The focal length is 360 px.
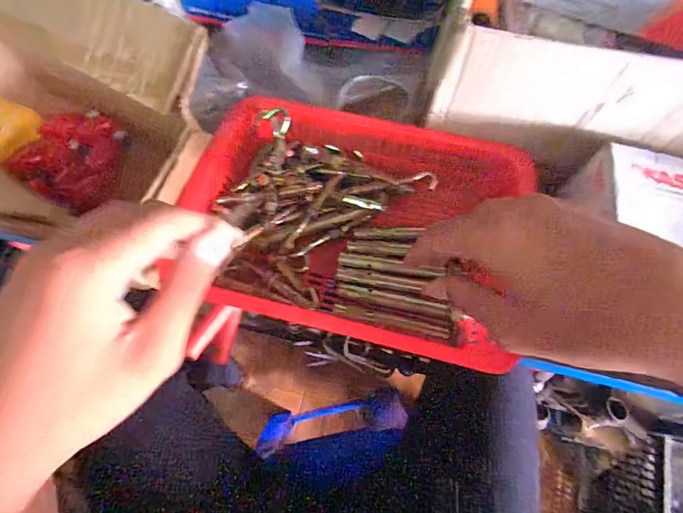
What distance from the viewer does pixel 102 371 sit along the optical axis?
164mm

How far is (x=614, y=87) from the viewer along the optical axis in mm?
257

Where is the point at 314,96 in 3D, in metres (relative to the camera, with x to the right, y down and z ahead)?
(-0.028, -0.168, 0.382)

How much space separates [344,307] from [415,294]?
6.2cm

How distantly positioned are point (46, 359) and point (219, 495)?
491 millimetres

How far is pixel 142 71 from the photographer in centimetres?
27.6

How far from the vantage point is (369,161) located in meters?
0.359

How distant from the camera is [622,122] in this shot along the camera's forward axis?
27.7cm

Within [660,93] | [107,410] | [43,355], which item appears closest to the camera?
[43,355]

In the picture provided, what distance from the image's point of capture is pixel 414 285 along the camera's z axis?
315 millimetres

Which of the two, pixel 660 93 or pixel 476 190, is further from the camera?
pixel 476 190

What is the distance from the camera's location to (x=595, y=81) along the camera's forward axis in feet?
0.843

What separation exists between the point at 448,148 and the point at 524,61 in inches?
3.88

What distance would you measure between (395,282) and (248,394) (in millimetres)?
827

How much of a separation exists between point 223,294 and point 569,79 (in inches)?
11.78

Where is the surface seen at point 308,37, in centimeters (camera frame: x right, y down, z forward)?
(-3.4, -22.3, 36.9)

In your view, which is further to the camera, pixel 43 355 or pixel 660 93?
pixel 660 93

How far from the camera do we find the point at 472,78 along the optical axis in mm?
280

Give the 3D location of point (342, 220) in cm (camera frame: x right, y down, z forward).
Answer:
(0.1, -3.4, 34.4)

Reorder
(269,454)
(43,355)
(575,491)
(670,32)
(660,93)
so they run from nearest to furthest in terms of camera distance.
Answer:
(43,355), (660,93), (670,32), (269,454), (575,491)

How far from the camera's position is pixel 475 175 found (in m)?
0.330

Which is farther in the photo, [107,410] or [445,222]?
[445,222]
